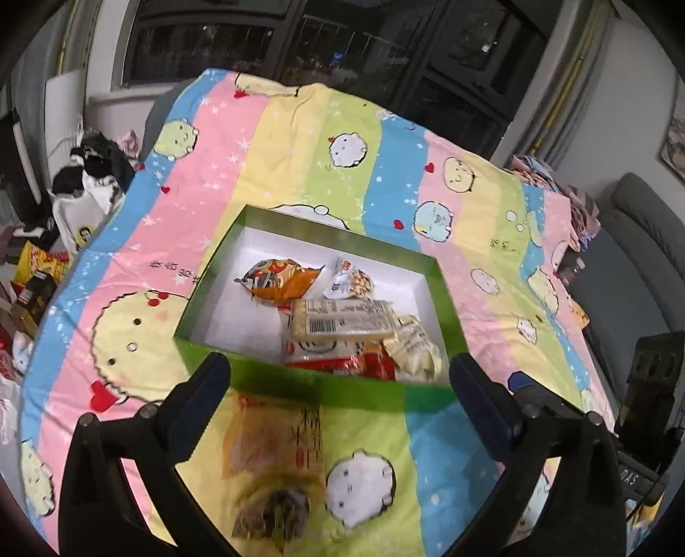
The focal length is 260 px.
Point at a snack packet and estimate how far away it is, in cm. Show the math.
Location: (342, 327)
Edges: (290, 320), (397, 320)
Span in pixels = 397 - 290 = 107 px
Actual span ≈ 10.8 cm
Distance = focal length × actual span / span in pixels = 260 × 10.8 / 107 = 26.2 cm
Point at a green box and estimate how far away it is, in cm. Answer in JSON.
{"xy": [318, 387], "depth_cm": 19.6}
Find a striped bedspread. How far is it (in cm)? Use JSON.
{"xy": [273, 157], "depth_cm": 42.0}
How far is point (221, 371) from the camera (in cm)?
9.5
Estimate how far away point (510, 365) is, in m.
0.347
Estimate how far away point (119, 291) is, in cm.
21.5
